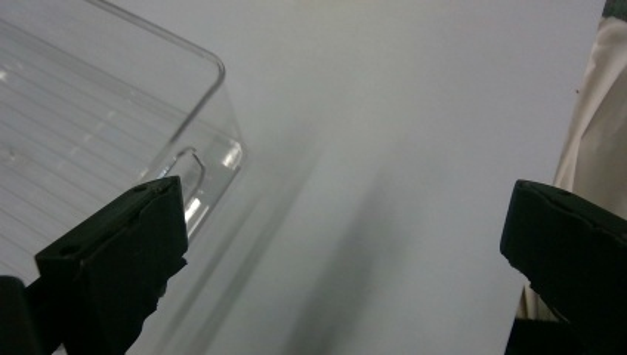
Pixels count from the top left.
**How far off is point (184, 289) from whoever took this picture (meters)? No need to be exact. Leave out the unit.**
0.18

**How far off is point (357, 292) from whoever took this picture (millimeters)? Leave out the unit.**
179

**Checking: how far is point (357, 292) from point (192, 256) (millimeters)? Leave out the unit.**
95

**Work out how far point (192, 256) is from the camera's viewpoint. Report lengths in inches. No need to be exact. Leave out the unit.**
7

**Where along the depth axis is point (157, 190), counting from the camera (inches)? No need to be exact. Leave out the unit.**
3

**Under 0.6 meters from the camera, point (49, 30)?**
yes

